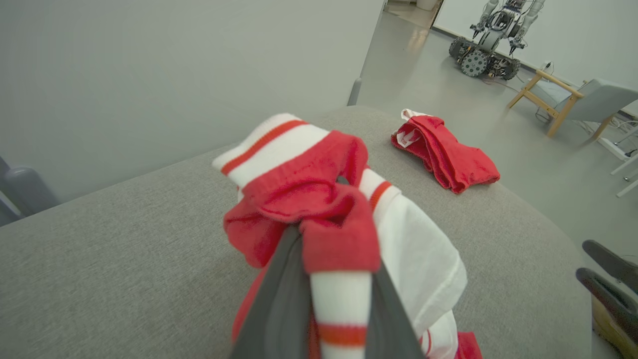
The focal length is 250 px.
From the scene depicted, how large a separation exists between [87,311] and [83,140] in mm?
399

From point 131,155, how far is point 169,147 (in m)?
0.077

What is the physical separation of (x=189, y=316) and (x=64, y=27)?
0.435 metres

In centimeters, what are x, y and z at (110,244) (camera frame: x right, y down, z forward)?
(-18.7, 6.7, 20.8)

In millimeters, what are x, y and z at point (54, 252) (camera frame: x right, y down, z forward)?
(-228, 71, 193)

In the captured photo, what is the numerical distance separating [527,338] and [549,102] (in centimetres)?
293.2

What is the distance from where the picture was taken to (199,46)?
471 mm

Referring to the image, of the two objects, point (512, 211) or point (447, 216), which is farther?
point (512, 211)

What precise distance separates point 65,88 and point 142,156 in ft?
0.622

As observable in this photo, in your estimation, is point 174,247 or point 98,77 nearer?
point 174,247

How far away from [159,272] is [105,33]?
39.3cm

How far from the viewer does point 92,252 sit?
0.200 metres

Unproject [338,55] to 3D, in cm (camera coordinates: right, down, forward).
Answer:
(6.1, -36.8, 77.9)

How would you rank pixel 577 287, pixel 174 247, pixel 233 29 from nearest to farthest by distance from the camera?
pixel 174 247 → pixel 577 287 → pixel 233 29

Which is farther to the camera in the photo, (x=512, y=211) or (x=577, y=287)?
(x=512, y=211)

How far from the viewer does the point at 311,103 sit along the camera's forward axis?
0.833 m

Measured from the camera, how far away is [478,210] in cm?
37.6

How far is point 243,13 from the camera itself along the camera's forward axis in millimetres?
491

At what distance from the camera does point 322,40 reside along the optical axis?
0.689 meters

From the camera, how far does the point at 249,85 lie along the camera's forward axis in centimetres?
60.9

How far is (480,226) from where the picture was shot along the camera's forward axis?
1.143ft

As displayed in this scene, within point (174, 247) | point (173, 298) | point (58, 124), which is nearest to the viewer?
point (173, 298)

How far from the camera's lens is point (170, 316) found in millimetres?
177
